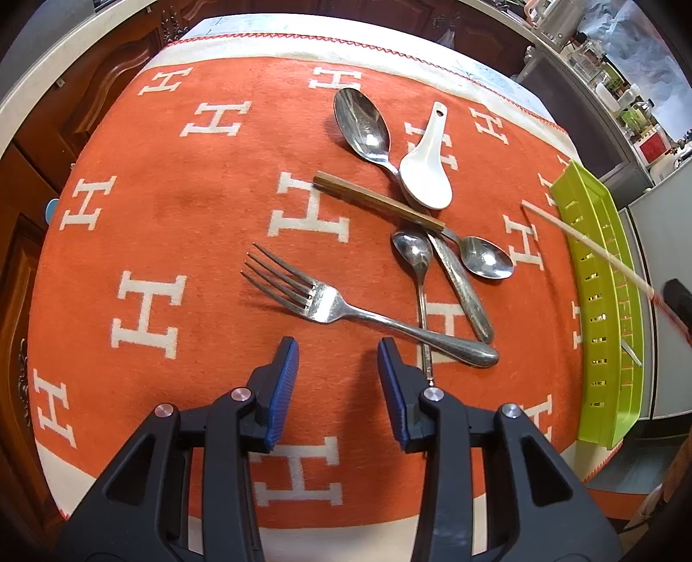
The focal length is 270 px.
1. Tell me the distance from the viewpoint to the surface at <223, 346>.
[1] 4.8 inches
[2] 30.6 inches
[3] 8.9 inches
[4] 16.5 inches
[1]
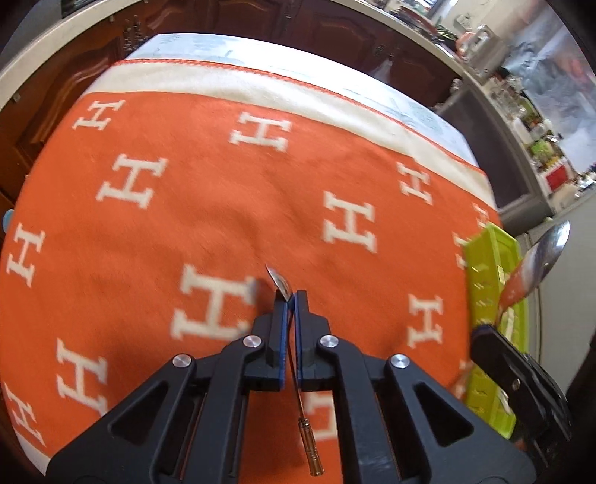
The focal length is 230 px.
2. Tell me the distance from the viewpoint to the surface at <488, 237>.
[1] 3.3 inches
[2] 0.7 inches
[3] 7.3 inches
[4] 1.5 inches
[3]
